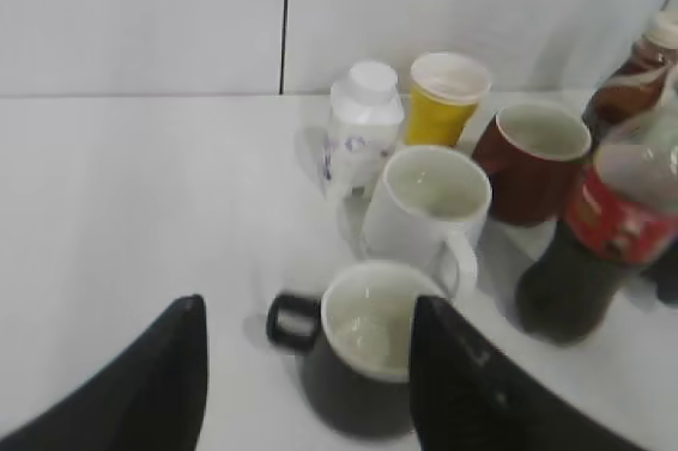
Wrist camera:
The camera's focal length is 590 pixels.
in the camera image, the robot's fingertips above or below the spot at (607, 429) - Above.
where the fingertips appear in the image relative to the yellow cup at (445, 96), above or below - Below.
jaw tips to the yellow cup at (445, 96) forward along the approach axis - 16 inches.
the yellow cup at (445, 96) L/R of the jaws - Right.
